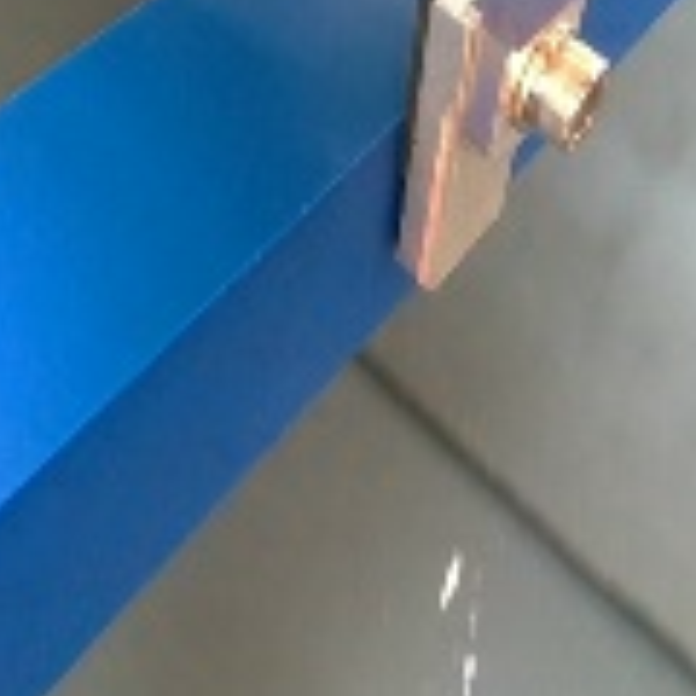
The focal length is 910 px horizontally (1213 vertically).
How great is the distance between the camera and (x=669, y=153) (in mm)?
368

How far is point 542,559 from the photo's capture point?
15.27 inches

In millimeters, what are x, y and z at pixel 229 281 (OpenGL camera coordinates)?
(-16, 7, -119)

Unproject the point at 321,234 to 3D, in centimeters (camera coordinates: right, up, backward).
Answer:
(-0.4, 1.2, -13.2)

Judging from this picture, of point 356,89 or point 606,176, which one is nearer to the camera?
point 356,89

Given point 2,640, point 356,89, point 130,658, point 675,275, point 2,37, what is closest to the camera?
point 2,640

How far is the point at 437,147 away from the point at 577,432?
0.881 feet

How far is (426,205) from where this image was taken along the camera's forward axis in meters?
0.138

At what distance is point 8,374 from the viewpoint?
111mm

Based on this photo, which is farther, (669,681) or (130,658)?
(669,681)

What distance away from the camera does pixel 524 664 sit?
367mm

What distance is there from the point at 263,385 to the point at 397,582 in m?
0.246

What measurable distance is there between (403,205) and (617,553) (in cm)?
26.4

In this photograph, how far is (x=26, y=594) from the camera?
11.5cm

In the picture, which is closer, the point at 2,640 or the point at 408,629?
the point at 2,640

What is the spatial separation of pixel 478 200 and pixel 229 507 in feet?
0.827

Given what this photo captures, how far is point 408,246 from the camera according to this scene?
0.146 m

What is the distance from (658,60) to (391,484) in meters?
0.169

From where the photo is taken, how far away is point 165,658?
0.348 metres

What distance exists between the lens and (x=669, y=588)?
372 millimetres

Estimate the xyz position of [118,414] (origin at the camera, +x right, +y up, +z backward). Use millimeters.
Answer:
(-29, -6, -113)

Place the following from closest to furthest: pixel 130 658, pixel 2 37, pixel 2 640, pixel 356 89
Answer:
pixel 2 640 < pixel 356 89 < pixel 2 37 < pixel 130 658
